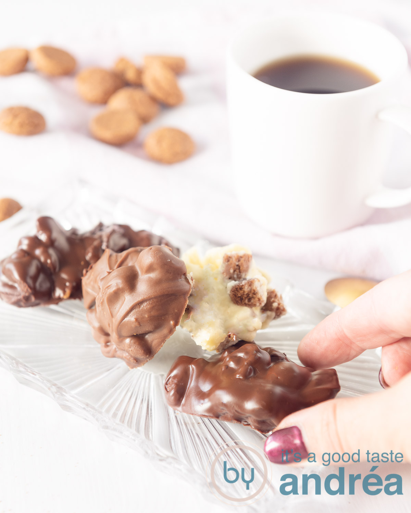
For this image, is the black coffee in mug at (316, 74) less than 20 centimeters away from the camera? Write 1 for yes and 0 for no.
0

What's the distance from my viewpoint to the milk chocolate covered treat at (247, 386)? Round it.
27 centimeters.

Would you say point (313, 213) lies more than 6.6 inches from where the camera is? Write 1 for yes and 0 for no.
1

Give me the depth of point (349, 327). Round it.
29 centimeters.

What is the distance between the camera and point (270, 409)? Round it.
26 centimeters.

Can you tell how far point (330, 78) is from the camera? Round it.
36 centimeters.

